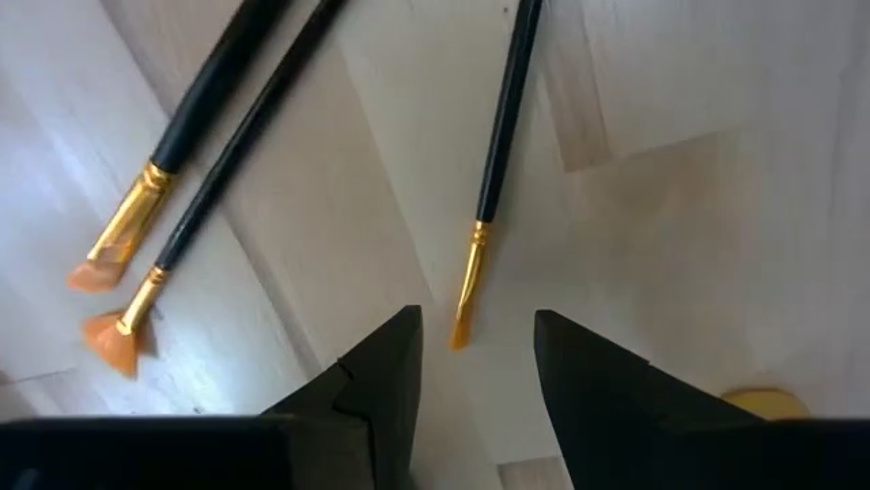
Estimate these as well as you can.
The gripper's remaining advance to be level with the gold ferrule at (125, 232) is 3 cm.
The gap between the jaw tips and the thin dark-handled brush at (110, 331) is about 12 cm.
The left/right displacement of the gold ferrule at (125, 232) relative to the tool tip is 10 cm left.
